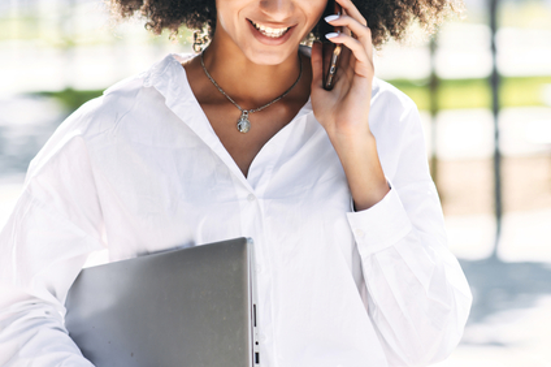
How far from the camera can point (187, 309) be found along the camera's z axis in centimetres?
209

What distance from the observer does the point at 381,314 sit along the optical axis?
2.25 meters

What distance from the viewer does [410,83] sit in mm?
24745

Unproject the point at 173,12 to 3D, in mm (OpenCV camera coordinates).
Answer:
(-201, -338, 2739)

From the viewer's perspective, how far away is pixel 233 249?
2.03m

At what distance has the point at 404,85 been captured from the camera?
2440cm

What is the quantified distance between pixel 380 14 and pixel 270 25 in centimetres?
44

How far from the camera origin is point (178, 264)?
210 cm

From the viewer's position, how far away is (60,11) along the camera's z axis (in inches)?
1263

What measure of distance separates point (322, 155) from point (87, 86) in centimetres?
2372

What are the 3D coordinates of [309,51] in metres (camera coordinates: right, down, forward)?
(0.06, -0.24, 2.52)

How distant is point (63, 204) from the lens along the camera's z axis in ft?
7.38

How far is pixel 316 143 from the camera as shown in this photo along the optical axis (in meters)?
2.31

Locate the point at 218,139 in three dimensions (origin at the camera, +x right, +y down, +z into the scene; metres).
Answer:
(-0.09, -0.07, 2.26)
